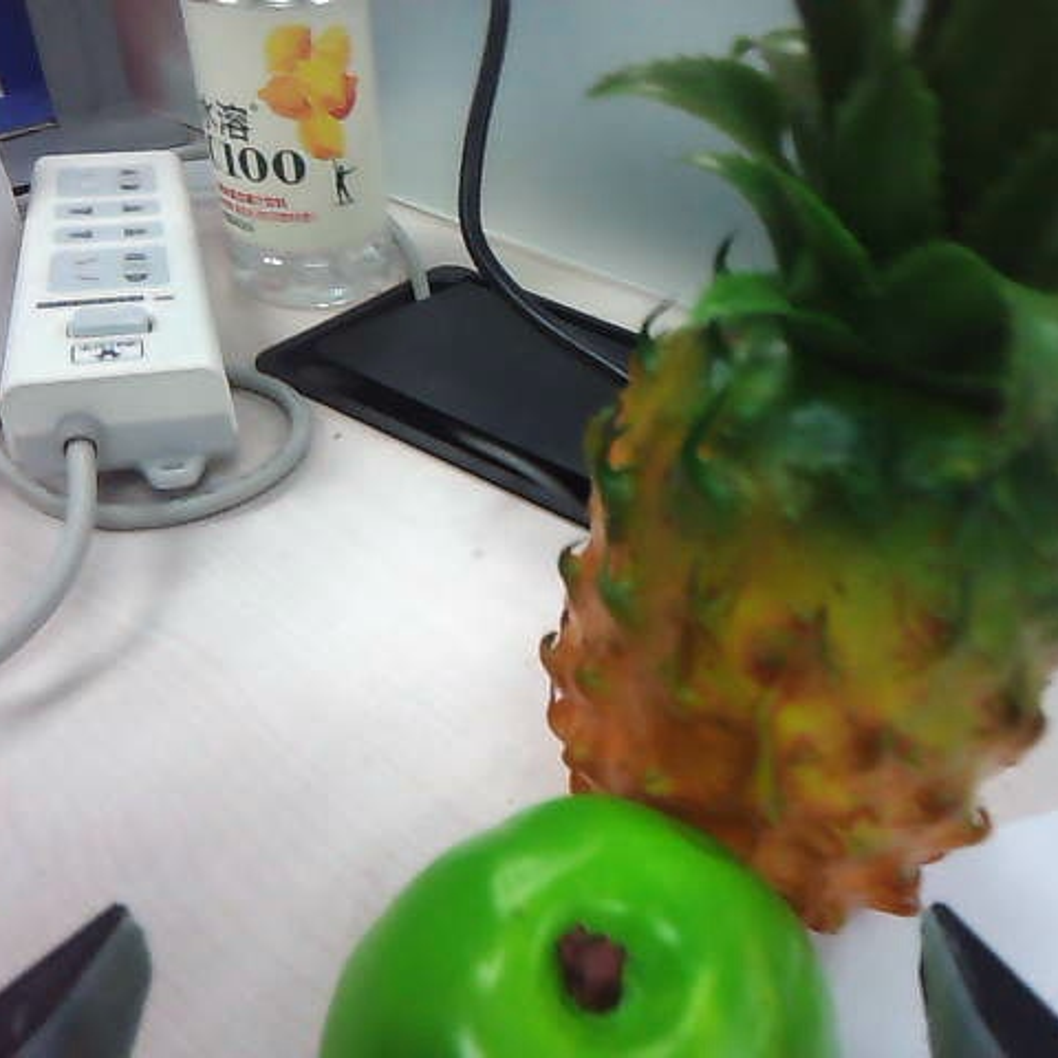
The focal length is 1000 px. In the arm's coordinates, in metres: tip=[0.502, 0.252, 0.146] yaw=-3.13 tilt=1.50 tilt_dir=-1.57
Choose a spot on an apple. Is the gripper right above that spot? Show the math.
Apple: at (591, 953)
Spot straight below the gripper: below the picture
Error right in the picture ≈ 0.007 m
Error up in the picture ≈ 0.018 m
Picture right, in the arm's axes = (cos(yaw), sin(yaw)) = (cos(-3.13), sin(-3.13)) = (-1.000, -0.012)
Picture up, in the arm's axes = (-sin(yaw), cos(yaw)) = (0.012, -1.000)
Move = error right × picture right + error up × picture up = 0.007 × (-1.000, -0.012) + 0.018 × (0.012, -1.000) = (-0.007, -0.018) m
New position = tip + move = (0.502, 0.252) + (-0.007, -0.018) = (0.495, 0.234) m
Distance to move = √((-0.007)² + (-0.018)²) = 0.019 m
Lined up (within 0.02 m)? 0.019 < 0.02, so yes
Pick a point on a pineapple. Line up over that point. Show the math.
Pineapple: at (834, 640)
Spot straight below the gripper: below the picture
Error right in the picture ≈ 0.040 m
Error up in the picture ≈ 0.055 m
Picture right, in the arm's axes = (cos(yaw), sin(yaw)) = (cos(-3.13), sin(-3.13)) = (-1.000, -0.012)
Picture up, in the arm's axes = (-sin(yaw), cos(yaw)) = (0.012, -1.000)
Move = error right × picture right + error up × picture up = 0.040 × (-1.000, -0.012) + 0.055 × (0.012, -1.000) = (-0.039, -0.055) m
New position = tip + move = (0.502, 0.252) + (-0.039, -0.055) = (0.463, 0.197) m
Distance to move = √((-0.039)² + (-0.055)²) = 0.067 m
Lined up before moving (within 0.02 m)? 0.067 ≥ 0.02, so no
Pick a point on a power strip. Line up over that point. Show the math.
Power strip: at (98, 300)
Spot straight below the gripper: below the picture
Error right in the picture ≈ -0.148 m
Error up in the picture ≈ 0.225 m
Picture right, in the arm's axes = (cos(yaw), sin(yaw)) = (cos(-3.13), sin(-3.13)) = (-1.000, -0.012)
Picture up, in the arm's axes = (-sin(yaw), cos(yaw)) = (0.012, -1.000)
Move = error right × picture right + error up × picture up = -0.148 × (-1.000, -0.012) + 0.225 × (0.012, -1.000) = (0.151, -0.223) m
New position = tip + move = (0.502, 0.252) + (0.151, -0.223) = (0.653, 0.029) m
Distance to move = √(0.151² + (-0.223)²) = 0.269 m
Lined up before moving (within 0.02 m)? 0.269 ≥ 0.02, so no
